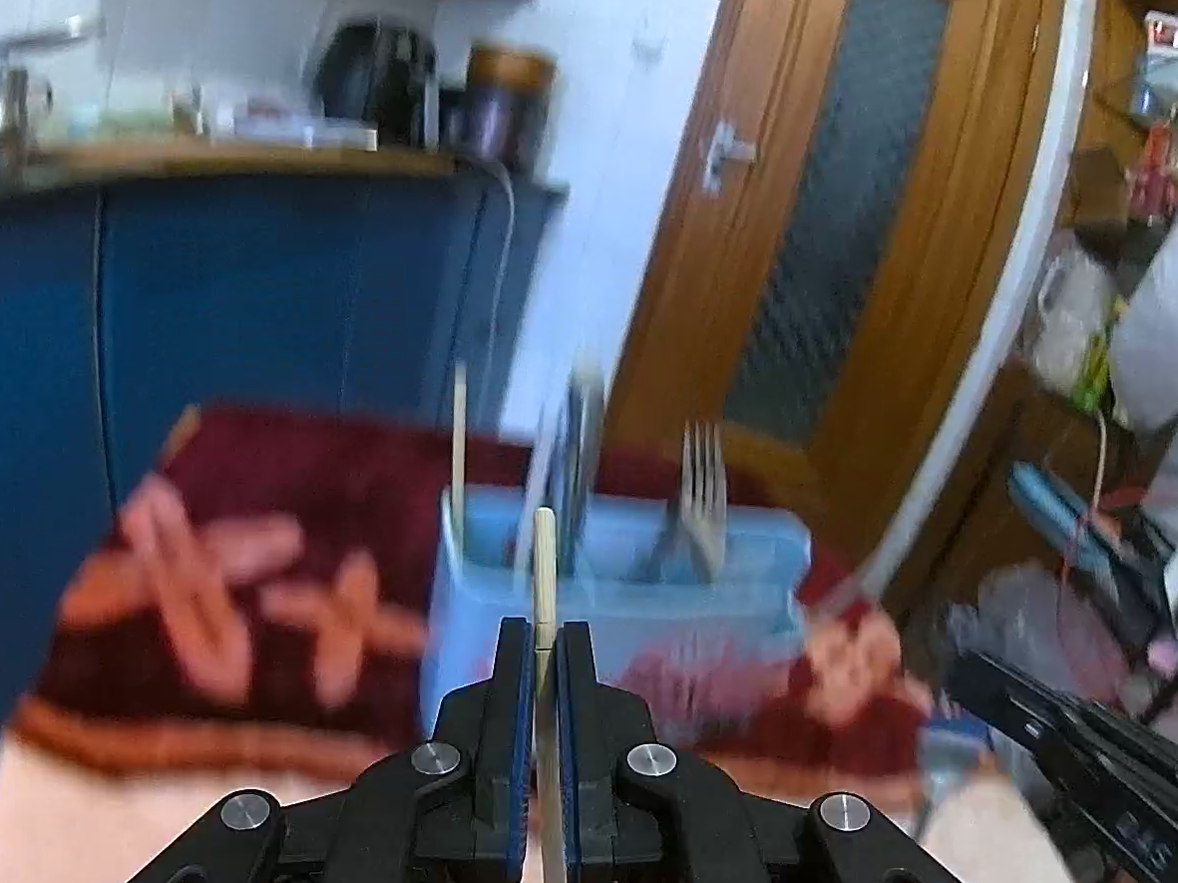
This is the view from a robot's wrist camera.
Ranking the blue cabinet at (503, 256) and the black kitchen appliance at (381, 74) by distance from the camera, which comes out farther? the blue cabinet
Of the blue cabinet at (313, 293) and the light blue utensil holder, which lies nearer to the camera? the light blue utensil holder
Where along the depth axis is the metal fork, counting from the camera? 29.0 cm
